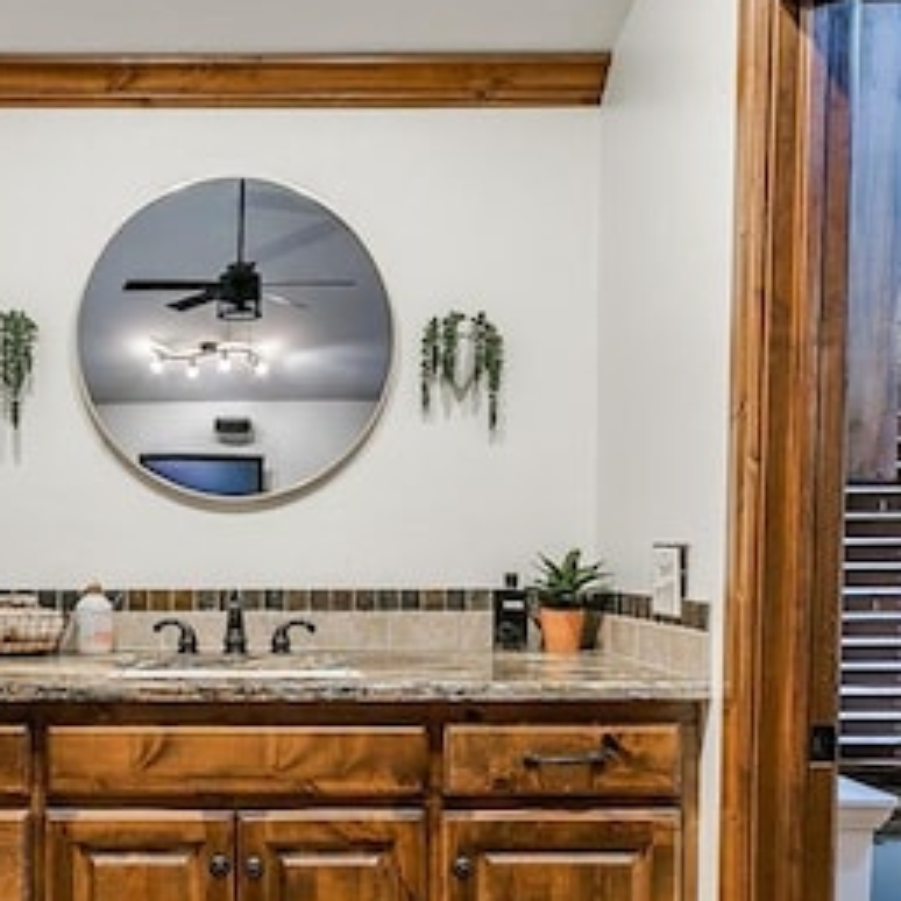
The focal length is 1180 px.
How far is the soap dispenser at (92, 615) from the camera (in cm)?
258.8
